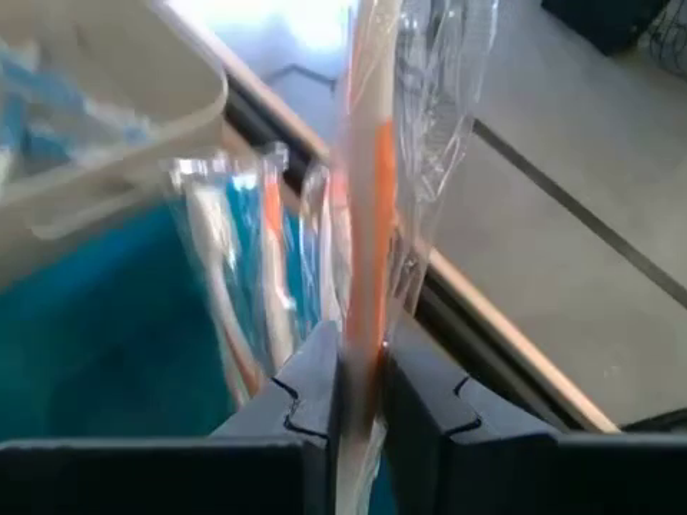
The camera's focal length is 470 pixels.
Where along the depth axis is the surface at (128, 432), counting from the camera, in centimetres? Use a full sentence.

The surface at (128, 432) has a depth from the camera of 18.4 centimetres.

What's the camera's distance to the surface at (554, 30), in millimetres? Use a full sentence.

The z-distance from the camera to the surface at (554, 30) is 2272 millimetres.

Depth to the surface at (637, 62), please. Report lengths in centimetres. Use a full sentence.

Measured from the camera, the surface at (637, 62) is 228.1 centimetres away.

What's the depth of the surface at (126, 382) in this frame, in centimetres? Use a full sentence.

The surface at (126, 382) appears at a camera distance of 19.4 centimetres.

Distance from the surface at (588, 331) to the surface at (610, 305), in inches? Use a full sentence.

Taking depth into account, the surface at (610, 305) and the surface at (588, 331) are 5.5 inches apart.

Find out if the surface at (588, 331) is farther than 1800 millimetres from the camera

No.

